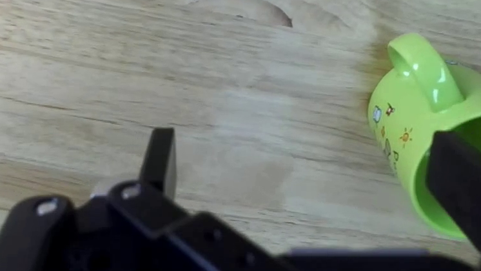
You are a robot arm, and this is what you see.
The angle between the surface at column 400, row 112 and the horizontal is 90 degrees.
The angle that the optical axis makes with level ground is 62 degrees.
